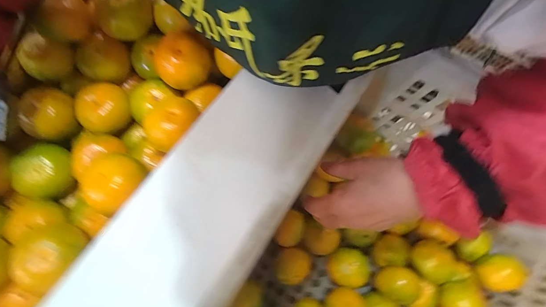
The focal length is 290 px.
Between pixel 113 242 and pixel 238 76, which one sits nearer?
pixel 113 242

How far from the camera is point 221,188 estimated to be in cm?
28.5

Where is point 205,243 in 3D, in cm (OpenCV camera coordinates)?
(-6.3, 8.3, 27.0)

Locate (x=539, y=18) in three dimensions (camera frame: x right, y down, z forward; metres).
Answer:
(0.147, -0.075, 0.168)

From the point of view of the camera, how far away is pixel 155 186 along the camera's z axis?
0.948 ft

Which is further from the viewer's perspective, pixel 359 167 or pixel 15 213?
pixel 15 213

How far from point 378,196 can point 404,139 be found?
21.9 centimetres

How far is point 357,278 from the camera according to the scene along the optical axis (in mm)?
498

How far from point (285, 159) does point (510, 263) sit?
44.0cm

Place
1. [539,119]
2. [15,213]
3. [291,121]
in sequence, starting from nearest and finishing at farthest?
[539,119] < [291,121] < [15,213]

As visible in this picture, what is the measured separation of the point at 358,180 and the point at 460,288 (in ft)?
1.022

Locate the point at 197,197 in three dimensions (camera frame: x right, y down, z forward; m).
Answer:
(-0.075, 0.043, 0.286)

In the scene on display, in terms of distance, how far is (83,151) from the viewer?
0.345 metres

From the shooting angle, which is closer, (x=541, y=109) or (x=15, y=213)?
(x=541, y=109)

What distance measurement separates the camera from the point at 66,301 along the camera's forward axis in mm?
258

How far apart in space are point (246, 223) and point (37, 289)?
21.7 cm

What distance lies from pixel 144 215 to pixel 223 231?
83mm

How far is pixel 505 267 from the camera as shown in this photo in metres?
0.473

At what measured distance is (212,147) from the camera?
0.300m

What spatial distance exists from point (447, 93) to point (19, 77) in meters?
0.508

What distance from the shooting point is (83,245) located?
306 mm

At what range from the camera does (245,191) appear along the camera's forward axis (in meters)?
0.279

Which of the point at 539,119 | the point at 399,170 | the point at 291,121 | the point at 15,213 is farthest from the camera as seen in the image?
the point at 15,213
